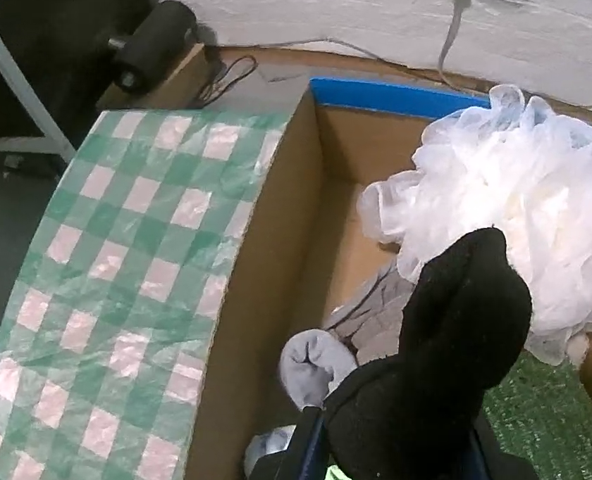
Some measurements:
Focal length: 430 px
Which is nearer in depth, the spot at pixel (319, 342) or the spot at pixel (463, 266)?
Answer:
spot at pixel (463, 266)
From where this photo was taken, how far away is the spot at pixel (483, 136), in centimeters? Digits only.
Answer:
20.9
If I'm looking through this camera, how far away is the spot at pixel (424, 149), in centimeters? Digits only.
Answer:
22.3
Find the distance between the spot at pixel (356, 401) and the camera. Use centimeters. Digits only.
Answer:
9.8
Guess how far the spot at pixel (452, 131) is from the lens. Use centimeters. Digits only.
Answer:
22.4
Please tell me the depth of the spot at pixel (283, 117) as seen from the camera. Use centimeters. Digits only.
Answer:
39.9
